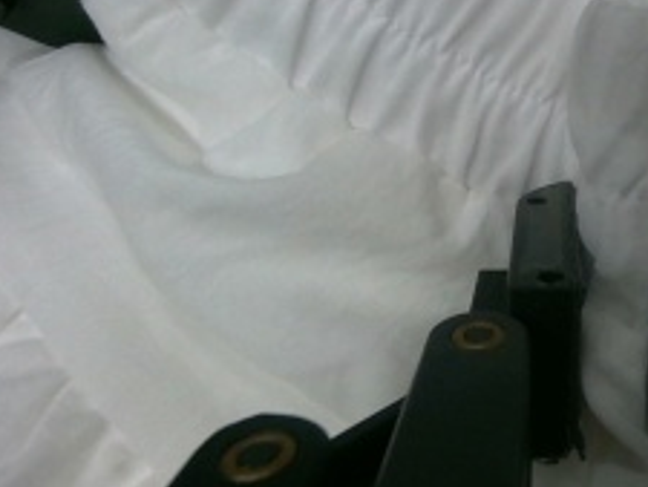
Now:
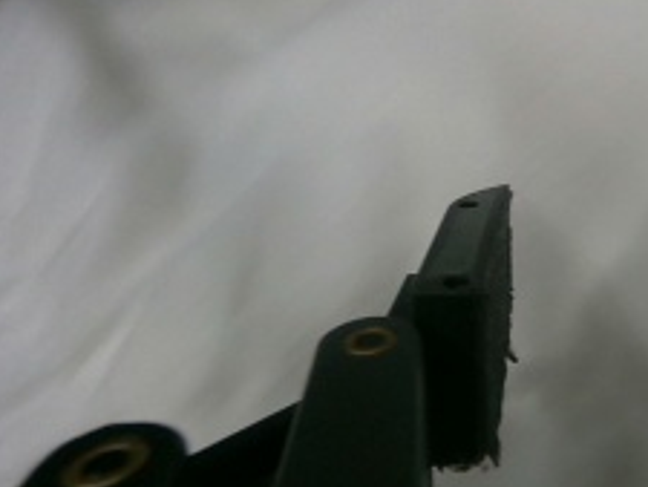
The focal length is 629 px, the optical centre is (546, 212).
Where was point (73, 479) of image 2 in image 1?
on the gripper
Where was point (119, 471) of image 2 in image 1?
on the gripper
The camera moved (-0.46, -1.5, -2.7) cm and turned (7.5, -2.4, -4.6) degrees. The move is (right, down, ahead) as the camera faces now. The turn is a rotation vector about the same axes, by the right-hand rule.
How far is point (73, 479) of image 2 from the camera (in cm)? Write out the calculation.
Same point in image 1: it moves with the camera, so can't triangulate
Depth ~ 5.3 cm
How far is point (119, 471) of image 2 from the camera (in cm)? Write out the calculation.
Same point in image 1: it moves with the camera, so can't triangulate
Depth ~ 5.4 cm
